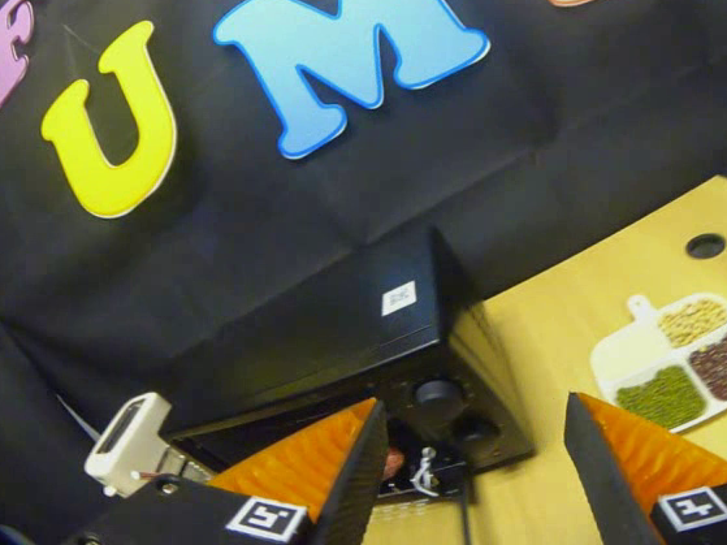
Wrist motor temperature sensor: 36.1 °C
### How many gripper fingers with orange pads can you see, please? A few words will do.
Two gripper fingers

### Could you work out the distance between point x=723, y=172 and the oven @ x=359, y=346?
61.0 cm

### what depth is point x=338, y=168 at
54.5 cm

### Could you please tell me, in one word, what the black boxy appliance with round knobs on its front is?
Oven

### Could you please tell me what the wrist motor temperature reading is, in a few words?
36.1 °C

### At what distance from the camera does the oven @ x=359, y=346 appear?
30.9 cm

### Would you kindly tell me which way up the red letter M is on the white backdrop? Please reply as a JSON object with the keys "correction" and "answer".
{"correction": "The letter M is blue, and the backdrop is black.", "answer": "It is the right way up but tilted in the photo."}

